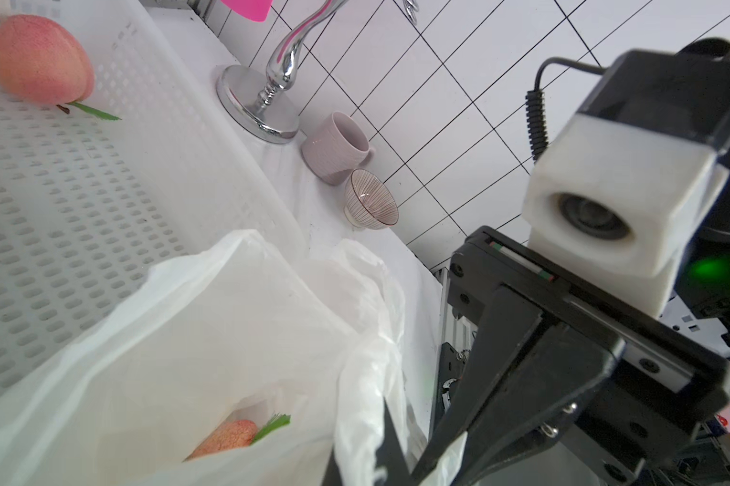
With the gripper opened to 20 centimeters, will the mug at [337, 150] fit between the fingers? Yes.
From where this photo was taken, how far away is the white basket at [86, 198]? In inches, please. 11.5 inches.
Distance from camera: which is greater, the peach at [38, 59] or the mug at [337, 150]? The mug.
